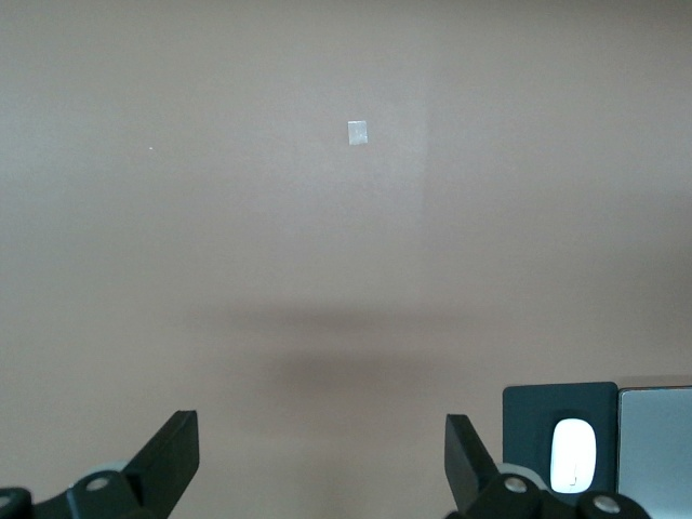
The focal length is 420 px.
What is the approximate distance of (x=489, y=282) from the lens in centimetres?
57.3

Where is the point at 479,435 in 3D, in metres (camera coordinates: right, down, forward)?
(0.186, 0.245, 0.597)

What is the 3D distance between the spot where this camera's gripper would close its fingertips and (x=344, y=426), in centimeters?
46.8

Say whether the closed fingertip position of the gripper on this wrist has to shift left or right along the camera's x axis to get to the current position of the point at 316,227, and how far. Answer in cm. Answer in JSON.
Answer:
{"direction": "left", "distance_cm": 3.5}

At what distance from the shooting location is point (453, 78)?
54.3cm

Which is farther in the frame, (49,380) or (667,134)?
(49,380)

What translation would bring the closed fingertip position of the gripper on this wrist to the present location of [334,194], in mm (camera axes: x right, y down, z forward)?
(-9, -156, 400)

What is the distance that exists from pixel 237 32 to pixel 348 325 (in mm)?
415

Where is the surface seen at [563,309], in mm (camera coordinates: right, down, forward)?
(296, 63, 575)

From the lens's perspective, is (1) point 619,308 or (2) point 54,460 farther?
(2) point 54,460

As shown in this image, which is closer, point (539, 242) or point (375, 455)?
point (539, 242)

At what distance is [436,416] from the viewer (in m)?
0.595

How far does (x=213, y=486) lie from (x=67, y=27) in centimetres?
66.2

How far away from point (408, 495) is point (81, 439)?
0.487 m

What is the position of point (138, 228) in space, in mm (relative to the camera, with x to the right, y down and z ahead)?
(-290, -49, 574)

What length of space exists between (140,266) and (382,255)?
33.6cm

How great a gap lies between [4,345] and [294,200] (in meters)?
0.468

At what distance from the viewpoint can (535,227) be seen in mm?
563

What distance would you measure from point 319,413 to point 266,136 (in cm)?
39.1

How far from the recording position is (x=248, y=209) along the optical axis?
1.865ft

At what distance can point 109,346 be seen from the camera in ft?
1.948

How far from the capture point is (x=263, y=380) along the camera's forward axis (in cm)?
59.5

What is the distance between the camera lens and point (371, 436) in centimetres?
60.1

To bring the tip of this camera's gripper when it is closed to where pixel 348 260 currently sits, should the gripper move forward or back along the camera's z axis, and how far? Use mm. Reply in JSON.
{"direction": "forward", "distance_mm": 409}

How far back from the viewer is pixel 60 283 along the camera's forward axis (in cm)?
58.5
